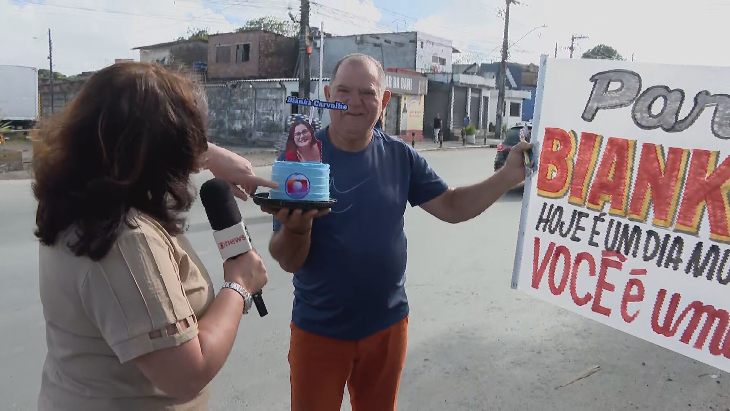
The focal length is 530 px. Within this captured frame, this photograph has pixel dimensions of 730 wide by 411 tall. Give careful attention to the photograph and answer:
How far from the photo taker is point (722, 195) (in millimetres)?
1980

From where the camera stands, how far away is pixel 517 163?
2422 mm

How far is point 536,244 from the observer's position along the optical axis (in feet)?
8.09

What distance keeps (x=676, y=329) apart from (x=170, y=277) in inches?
74.5

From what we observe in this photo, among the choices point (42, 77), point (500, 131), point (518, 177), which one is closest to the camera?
point (518, 177)

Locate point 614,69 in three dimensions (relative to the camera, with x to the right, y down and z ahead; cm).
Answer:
(105, -58, 223)

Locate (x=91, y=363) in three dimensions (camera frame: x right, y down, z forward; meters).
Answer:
(-0.67, 0.39, 1.29)

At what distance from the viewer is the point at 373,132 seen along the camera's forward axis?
2.38 meters

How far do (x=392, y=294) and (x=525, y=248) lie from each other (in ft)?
2.37

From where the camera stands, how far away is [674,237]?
208cm

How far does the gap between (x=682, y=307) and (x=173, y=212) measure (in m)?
1.90

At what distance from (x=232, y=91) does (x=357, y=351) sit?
94.3 feet

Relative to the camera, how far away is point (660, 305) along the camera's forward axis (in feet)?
6.90

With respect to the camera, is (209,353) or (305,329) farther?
(305,329)

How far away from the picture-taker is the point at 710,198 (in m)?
2.01

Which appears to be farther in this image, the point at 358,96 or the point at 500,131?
the point at 500,131

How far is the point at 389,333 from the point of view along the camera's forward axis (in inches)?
88.0

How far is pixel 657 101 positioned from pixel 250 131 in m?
27.6

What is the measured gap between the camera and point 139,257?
1.20 meters

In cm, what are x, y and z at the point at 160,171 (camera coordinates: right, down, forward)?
(-50, -8, 130)

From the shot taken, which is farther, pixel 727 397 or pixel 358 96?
pixel 727 397

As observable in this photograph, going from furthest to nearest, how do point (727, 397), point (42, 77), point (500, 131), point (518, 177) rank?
point (42, 77)
point (500, 131)
point (727, 397)
point (518, 177)

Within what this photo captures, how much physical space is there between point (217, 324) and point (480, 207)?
146cm
